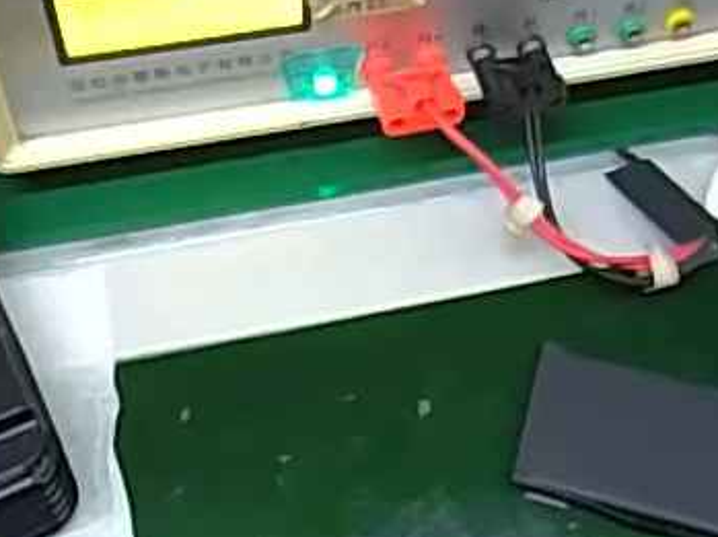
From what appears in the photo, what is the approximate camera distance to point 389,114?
39.4cm

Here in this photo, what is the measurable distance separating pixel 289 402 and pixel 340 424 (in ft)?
0.059

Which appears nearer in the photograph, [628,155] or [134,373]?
[134,373]

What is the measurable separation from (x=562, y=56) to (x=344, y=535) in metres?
0.188

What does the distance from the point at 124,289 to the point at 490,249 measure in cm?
12.2

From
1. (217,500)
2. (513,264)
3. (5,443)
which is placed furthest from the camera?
(513,264)

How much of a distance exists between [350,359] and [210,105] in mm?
102

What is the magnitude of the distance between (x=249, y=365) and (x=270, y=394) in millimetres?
12

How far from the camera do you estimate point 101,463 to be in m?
0.356

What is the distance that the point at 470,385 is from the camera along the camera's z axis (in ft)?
1.217

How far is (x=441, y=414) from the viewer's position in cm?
36.6

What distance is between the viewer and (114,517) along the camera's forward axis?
0.346m

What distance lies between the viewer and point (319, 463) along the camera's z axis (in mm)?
358

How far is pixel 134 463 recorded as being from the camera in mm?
357

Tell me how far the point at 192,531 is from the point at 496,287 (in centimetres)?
12.4

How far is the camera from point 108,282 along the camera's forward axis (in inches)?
15.38

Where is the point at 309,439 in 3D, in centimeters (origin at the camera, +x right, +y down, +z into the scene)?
(-1.5, 5.2, 36.3)

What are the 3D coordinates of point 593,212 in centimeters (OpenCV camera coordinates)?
(8.0, -1.9, 40.2)

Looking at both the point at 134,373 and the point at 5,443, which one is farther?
the point at 134,373

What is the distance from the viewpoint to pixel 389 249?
397 millimetres

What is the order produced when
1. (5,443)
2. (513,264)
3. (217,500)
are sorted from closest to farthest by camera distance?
(5,443), (217,500), (513,264)

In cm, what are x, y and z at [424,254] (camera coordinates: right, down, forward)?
(2.2, -0.5, 39.5)

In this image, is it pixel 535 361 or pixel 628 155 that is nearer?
pixel 535 361
